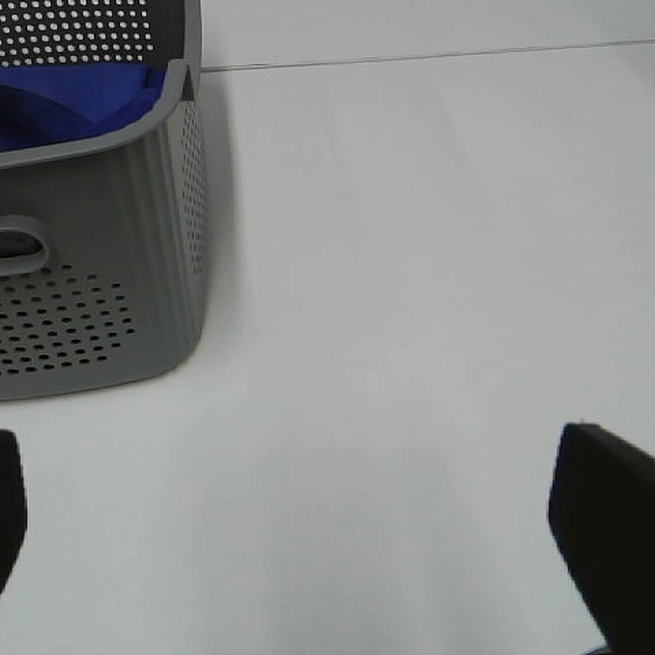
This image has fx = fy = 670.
the grey perforated basket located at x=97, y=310 lateral position vs fingertips = left 10.2 cm
the grey perforated basket distance along gripper axis = 24.6 cm
